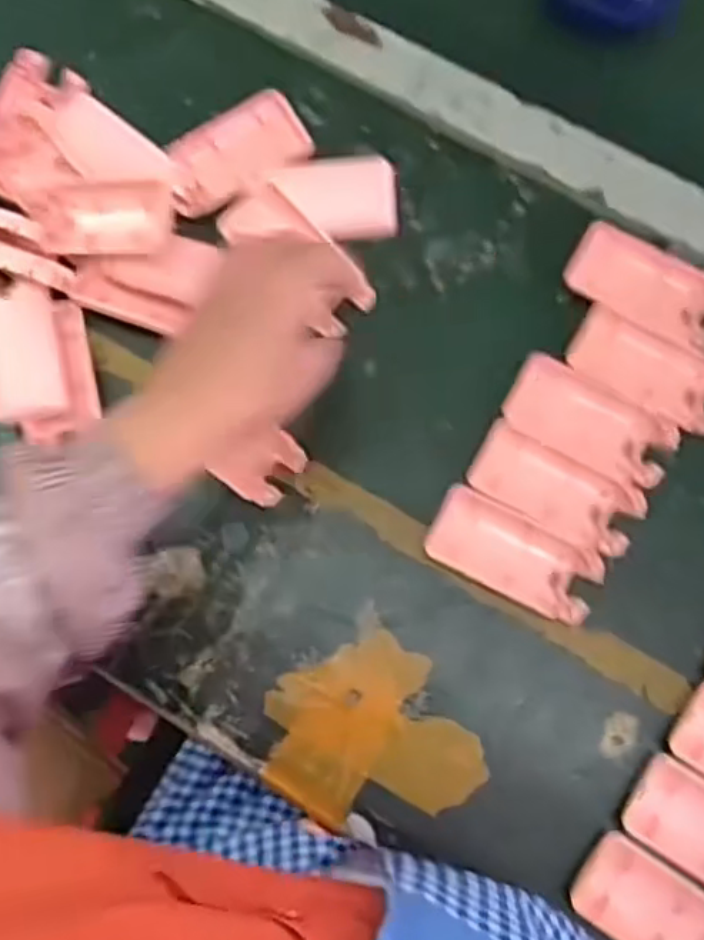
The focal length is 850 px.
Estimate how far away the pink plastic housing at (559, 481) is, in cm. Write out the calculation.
Endpoints: (477, 453), (627, 542)
Real size ≈ 9.8 cm
Size in the image = √((627 − 477)² + (542 − 453)²) = 174 px
Depth = focal length × real size / size in the image = 850 × 9.8 / 174 = 47.9 cm
